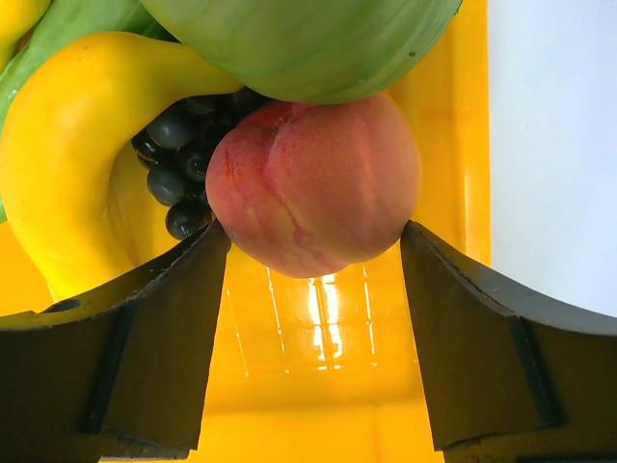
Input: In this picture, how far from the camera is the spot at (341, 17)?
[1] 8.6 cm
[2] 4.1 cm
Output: 1
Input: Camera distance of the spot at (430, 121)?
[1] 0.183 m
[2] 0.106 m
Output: 1
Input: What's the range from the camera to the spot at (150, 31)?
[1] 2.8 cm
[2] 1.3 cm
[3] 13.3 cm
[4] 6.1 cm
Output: 3
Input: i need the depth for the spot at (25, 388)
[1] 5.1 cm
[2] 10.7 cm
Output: 1
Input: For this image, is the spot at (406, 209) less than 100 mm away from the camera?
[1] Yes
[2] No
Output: 2
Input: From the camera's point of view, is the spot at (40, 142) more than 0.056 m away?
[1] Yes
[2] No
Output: 1
